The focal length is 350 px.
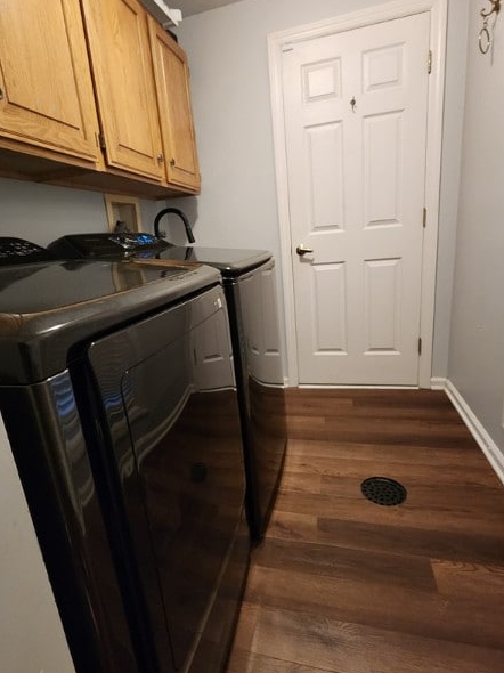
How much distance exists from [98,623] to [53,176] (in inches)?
60.6

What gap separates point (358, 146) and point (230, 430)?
193 cm

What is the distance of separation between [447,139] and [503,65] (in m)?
0.55

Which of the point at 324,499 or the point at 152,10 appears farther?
the point at 152,10

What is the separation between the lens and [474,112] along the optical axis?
1.79 meters

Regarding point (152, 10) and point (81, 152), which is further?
point (152, 10)

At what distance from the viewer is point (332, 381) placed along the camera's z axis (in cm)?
256

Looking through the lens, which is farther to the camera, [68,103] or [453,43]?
[453,43]

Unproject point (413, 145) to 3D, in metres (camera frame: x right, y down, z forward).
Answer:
(0.93, -1.11, 2.05)

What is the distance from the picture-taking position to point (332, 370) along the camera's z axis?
2.54m

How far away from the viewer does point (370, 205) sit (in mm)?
2195

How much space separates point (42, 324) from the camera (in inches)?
16.5

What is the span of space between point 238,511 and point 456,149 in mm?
2195

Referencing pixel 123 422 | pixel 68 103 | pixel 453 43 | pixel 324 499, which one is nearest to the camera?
pixel 123 422

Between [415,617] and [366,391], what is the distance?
150 centimetres

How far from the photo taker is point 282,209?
229cm

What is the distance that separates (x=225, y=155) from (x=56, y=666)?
248 centimetres

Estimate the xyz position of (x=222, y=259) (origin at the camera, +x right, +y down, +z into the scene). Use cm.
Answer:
(-11, -28, 126)

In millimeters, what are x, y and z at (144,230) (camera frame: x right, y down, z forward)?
(-719, -699, 2281)

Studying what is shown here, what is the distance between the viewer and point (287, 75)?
2.11 meters

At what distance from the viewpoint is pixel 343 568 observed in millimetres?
1223

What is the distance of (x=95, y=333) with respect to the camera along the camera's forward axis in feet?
1.59

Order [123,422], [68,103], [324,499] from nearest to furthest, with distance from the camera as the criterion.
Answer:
[123,422], [68,103], [324,499]
